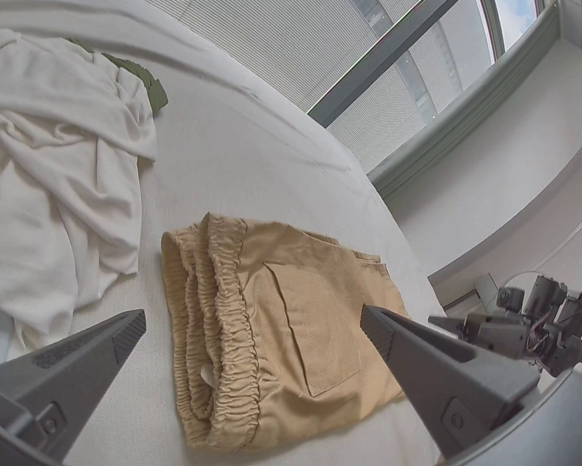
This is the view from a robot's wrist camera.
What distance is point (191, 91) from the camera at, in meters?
0.338 meters.
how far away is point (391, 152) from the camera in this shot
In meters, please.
That's 1.717 meters.
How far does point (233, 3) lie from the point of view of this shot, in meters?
I'd estimate 0.705 meters.
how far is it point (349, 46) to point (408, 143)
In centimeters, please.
About 88.5 centimeters apart.
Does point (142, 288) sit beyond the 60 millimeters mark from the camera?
Yes.
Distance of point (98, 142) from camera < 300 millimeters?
Yes.
